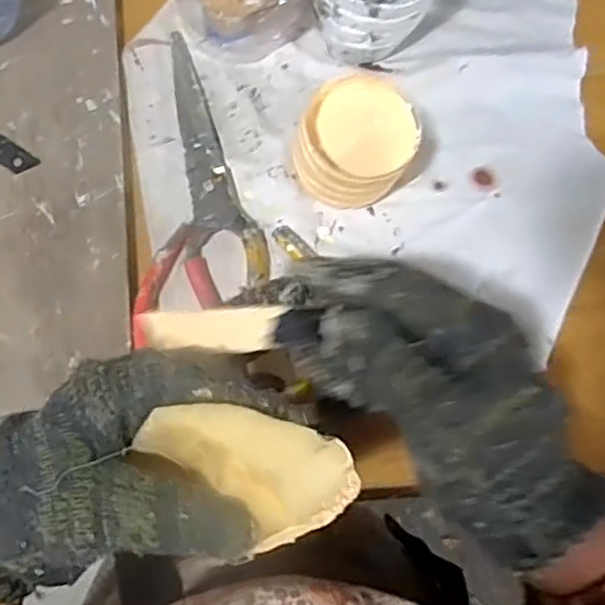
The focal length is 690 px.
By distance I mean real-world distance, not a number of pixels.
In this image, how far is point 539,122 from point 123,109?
0.865 feet

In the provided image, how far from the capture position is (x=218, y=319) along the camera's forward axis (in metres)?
0.290

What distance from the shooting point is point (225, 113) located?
42.8 centimetres

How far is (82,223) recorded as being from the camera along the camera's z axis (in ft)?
1.286

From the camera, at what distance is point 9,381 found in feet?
1.209

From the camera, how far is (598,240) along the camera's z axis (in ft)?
1.447

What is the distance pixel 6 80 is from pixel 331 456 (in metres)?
0.310

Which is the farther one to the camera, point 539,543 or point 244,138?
point 244,138

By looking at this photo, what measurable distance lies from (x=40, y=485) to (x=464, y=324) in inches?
6.92

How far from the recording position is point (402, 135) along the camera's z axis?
0.389 m

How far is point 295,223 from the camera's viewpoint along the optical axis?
419mm

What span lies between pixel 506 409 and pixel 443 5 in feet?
0.993

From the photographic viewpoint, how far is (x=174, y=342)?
10.99 inches

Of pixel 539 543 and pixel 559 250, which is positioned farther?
pixel 559 250

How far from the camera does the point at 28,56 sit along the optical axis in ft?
1.324

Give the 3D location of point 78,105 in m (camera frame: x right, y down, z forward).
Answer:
(-0.141, -0.124, 0.404)

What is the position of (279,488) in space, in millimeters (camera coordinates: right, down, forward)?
(-10, 64, 248)

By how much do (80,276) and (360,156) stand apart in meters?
0.175

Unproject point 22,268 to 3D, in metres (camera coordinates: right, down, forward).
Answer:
(-0.165, -0.020, 0.382)

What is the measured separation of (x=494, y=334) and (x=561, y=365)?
0.155m
